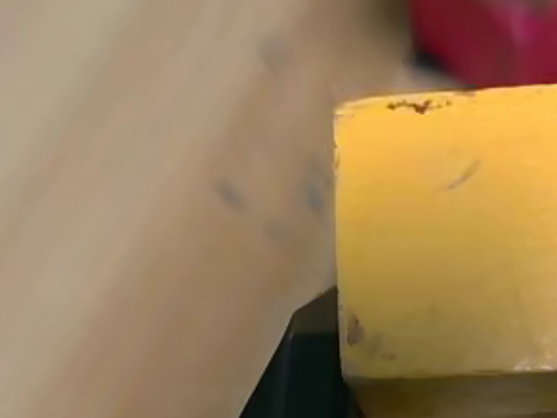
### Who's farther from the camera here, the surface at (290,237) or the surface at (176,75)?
The surface at (176,75) sits farther back.

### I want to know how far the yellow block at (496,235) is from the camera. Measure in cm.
Close to 9.4 cm.

